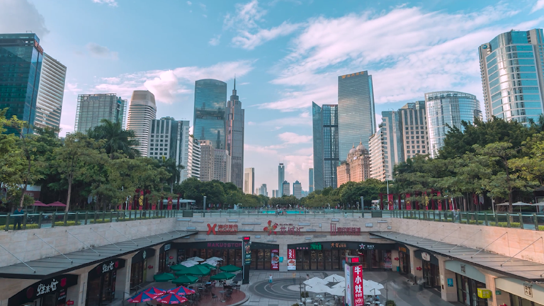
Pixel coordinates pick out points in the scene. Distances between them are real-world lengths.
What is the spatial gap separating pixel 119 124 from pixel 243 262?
27.0 meters

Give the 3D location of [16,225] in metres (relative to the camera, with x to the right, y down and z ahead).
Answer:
(-11.77, 3.32, 14.55)

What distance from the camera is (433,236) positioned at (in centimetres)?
2584

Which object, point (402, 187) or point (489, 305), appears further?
point (402, 187)

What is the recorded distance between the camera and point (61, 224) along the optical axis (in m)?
17.8

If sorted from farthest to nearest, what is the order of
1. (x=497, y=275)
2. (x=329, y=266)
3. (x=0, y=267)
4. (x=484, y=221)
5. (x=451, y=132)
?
(x=451, y=132)
(x=329, y=266)
(x=484, y=221)
(x=497, y=275)
(x=0, y=267)

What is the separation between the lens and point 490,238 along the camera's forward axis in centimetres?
1884

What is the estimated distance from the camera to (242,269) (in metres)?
29.2

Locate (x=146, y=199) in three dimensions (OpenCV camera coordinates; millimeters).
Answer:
(-18766, 7008, 47281)

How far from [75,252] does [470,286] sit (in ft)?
81.6

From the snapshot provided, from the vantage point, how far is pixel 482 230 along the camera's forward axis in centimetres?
1959

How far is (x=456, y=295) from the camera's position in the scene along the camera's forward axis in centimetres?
2269

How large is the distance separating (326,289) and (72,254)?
15565 millimetres

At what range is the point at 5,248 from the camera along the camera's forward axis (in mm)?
13812

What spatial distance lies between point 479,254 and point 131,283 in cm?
2526

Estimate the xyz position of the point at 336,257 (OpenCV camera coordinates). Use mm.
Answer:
(7284, 11832, 35719)

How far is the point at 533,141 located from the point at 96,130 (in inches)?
1958

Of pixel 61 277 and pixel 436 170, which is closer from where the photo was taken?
pixel 61 277

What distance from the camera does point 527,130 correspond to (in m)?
36.2

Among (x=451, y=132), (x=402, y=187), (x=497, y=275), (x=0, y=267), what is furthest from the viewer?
(x=402, y=187)

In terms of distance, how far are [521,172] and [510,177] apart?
3.03 feet

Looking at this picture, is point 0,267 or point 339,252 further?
point 339,252

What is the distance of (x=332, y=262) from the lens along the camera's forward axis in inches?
1401
